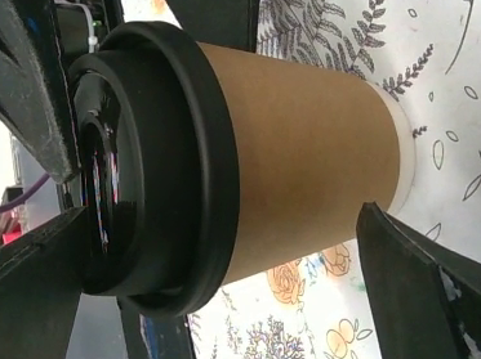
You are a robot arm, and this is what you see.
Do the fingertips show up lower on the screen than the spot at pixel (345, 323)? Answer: no
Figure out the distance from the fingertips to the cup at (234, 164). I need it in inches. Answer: 1.3
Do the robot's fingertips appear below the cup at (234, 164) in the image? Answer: yes
